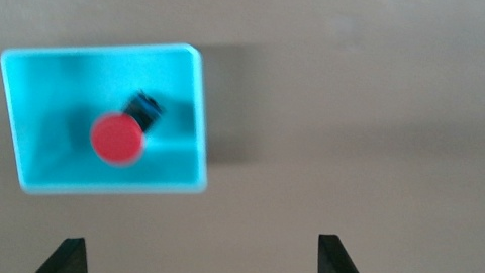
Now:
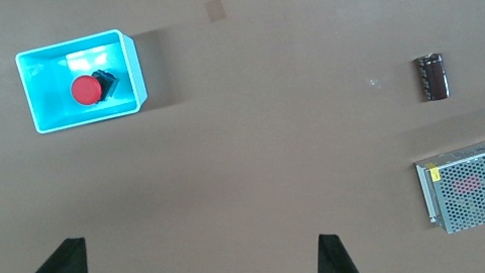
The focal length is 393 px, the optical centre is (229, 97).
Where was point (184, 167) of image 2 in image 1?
[237, 253]
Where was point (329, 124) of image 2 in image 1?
[467, 235]
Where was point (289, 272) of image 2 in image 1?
out of view
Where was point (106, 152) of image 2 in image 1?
[124, 210]
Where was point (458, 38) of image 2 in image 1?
out of view
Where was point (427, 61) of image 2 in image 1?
out of view
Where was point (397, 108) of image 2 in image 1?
out of view
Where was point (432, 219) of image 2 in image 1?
out of view
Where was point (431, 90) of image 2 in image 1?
out of view
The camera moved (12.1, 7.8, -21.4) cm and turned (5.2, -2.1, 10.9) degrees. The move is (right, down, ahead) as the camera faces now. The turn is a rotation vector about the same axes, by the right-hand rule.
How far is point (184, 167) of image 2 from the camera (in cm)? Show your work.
Match in image 1: (237, 253)
Lens distortion: small
Corrected for the turn = (237, 253) rotated by (-5.2, 2.1, -10.9) degrees = (286, 290)
Disparity in y = 290 - 167 = 123 px
Pixels from centre = 290 - 97 = 193 px
Depth = (focal length * move down - pixels from centre * move ahead) / disparity = (393 * 7.8 - 193 * (-21.4)) / 123 = (3065.4 - (-4130.2)) / 123 = 7195.6 / 123 = 58.5 cm
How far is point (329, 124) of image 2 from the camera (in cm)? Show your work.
Match in image 1: (467, 235)
Lens distortion: small
Corrected for the turn = (467, 235) rotated by (-5.2, 2.1, -10.9) degrees = (522, 228)
Disparity in x = 522 - 329 = 193 px
Pixels from centre = 522 - 229 = 293 px
Depth = (focal length * move right - pixels from centre * move ahead) / disparity = (393 * 12.1 - 293 * (-21.4)) / 193 = (4755.3 - (-6270.2)) / 193 = 11025.5 / 193 = 57.1 cm
